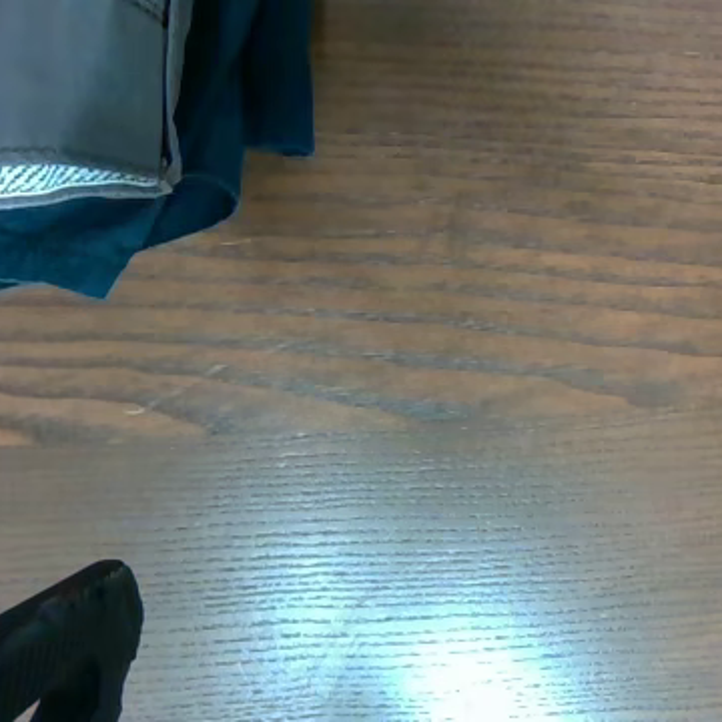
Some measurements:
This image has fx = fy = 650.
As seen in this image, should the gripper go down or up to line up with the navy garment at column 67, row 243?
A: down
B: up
B
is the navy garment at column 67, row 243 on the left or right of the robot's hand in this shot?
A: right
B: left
B
